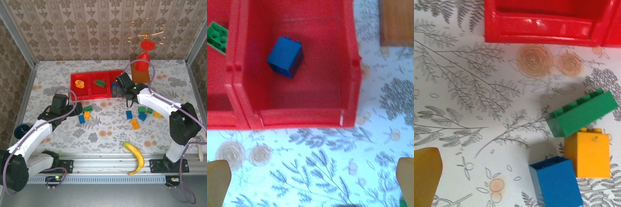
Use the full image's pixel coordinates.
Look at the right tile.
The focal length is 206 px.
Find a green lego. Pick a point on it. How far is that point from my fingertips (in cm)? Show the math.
Where the fingertips would meet: at (535, 155), depth ~ 9.4 cm
Green lego: at (582, 112), depth ~ 18.9 cm
Forward = object depth - fingertip depth = 18.9 - 9.4 = 9.5 cm
Right of the fingertips ~ 4.6 cm
Down from the fingertips ~ -0.5 cm
Straight-line distance = sqrt(forward**2 + right**2 + down**2) = sqrt(9.5**2 + 4.6**2 + (-0.5)**2) = 10.6 cm
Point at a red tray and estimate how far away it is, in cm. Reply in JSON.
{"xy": [540, 28], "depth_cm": 19.4}
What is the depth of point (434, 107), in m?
0.19
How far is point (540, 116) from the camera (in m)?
0.21
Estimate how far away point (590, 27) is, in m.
0.20
